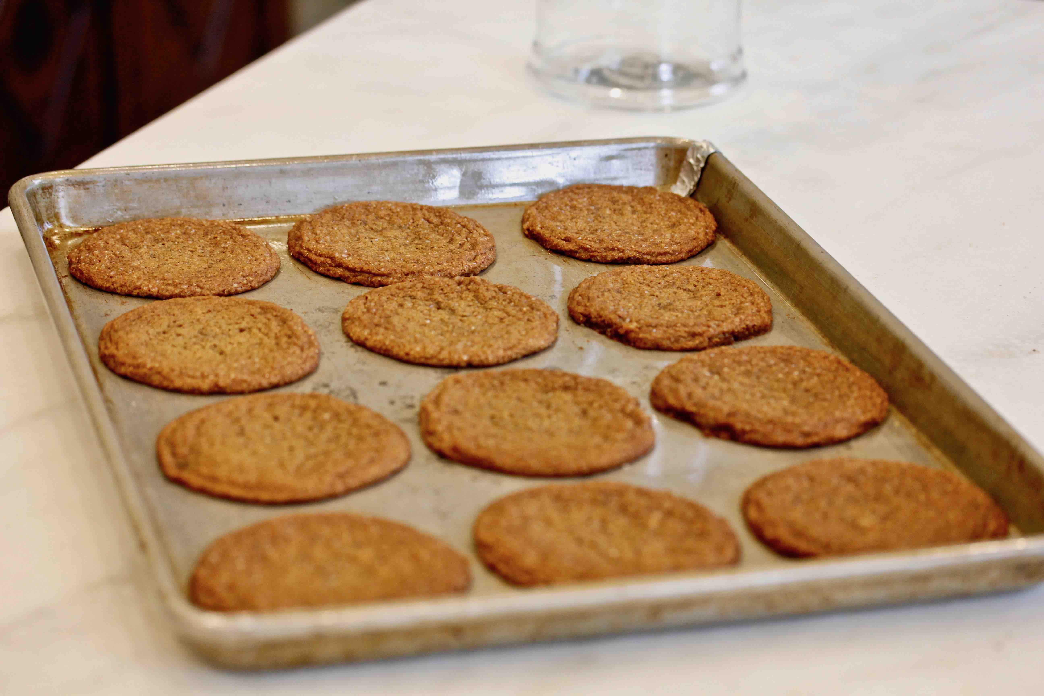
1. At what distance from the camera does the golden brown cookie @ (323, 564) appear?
52.8 cm
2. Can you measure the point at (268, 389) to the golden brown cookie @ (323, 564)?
11.7 cm
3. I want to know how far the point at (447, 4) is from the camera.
107.9 cm
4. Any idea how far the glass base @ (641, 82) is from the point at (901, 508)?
42.1 cm
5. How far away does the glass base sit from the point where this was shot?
91.8 cm
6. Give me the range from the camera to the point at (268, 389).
62.5 cm
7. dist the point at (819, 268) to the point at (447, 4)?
48.3 cm
